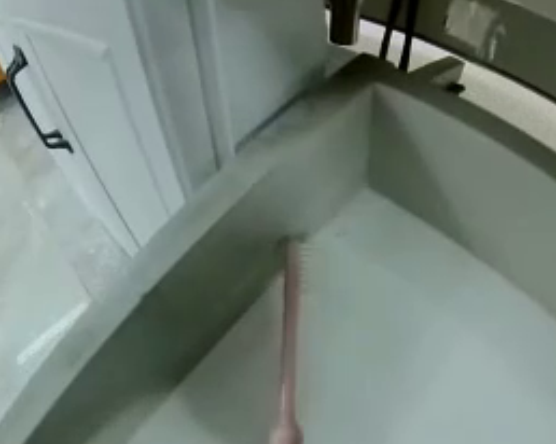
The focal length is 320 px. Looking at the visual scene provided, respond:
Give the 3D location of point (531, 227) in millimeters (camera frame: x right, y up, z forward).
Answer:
(85, 3, 95)

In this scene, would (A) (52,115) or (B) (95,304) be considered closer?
(B) (95,304)

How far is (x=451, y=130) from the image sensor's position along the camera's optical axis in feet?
0.328

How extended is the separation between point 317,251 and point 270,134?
54 millimetres

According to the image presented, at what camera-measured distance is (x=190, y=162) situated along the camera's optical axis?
0.121 m

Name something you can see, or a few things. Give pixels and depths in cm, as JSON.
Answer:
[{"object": "thin pink stick", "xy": [287, 352], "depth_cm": 11.6}]

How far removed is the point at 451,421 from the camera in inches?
3.70

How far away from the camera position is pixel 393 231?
0.449ft

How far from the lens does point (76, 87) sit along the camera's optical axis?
0.582 feet

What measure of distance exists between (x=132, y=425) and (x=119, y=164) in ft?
0.519

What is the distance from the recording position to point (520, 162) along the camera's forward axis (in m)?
0.087

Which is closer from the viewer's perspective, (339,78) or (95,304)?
(95,304)

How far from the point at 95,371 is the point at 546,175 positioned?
0.144 metres

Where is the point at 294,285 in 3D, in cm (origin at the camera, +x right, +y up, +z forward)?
(0.6, -2.5, 12.7)

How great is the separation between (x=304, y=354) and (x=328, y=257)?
0.136 feet

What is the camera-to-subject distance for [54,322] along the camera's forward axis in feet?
2.147

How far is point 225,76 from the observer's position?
0.339 ft
